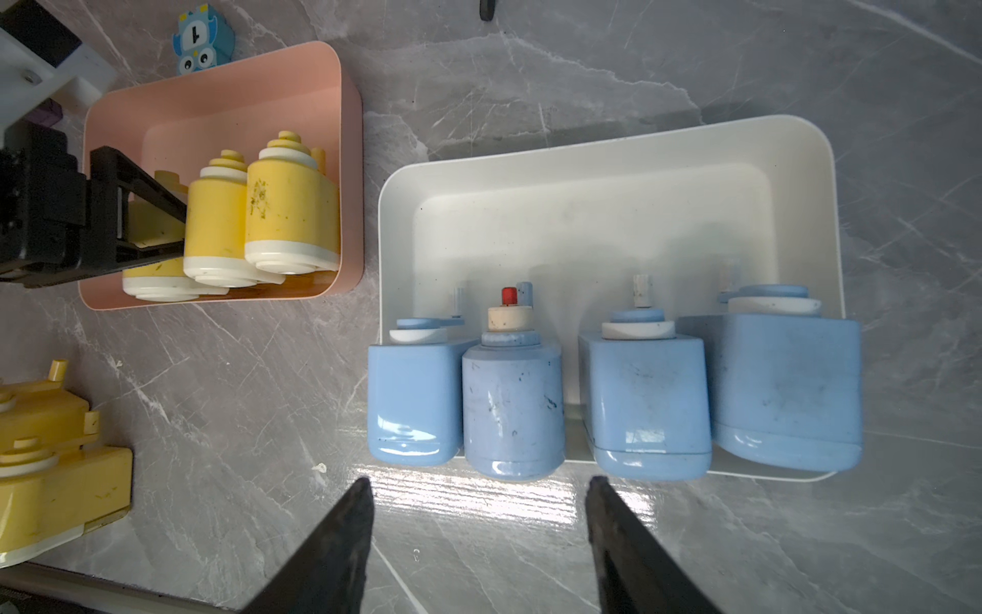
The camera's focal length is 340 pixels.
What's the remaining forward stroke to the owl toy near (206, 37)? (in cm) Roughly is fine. 33 centimeters.
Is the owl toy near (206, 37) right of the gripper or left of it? Left.
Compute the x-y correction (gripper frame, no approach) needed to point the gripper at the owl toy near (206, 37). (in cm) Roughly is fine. Left: 26 centimeters / up: 15 centimeters.
